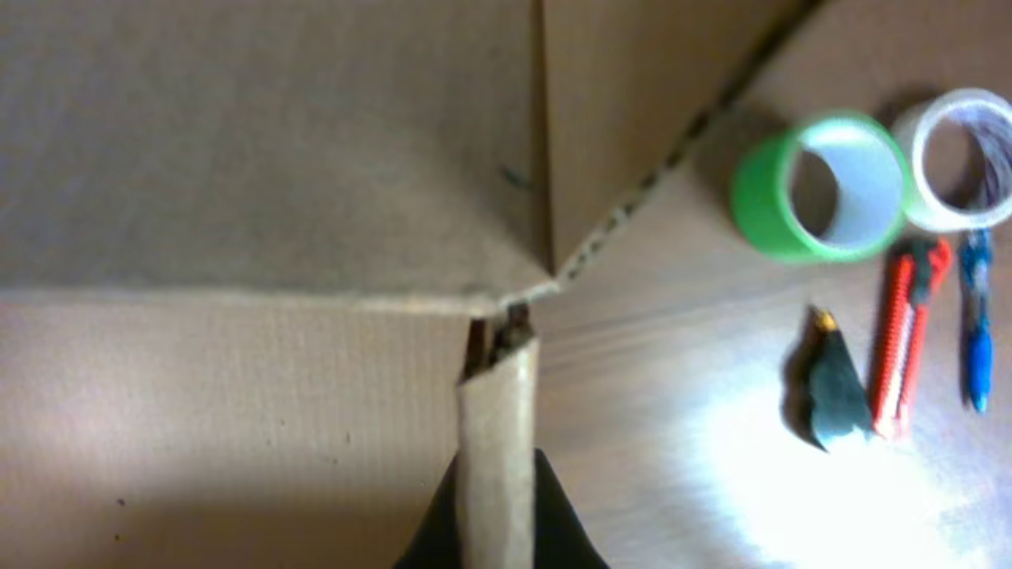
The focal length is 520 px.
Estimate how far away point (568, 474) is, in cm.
34.7
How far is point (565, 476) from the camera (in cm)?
34.6
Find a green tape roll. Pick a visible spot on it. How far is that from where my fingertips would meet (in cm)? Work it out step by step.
Where the fingertips would meet: at (502, 467), depth ≈ 9.5 cm
Green tape roll: at (845, 136), depth ≈ 33.2 cm
Ahead = object depth - fingertip depth = 33.2 - 9.5 = 23.7 cm
Right of the fingertips ≈ 22.1 cm
Down from the fingertips ≈ -13.1 cm
Straight-line distance = √(ahead² + right² + down²) = √(23.7² + 22.1² + (-13.1)²) = 35.0 cm
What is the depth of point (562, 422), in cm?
34.5
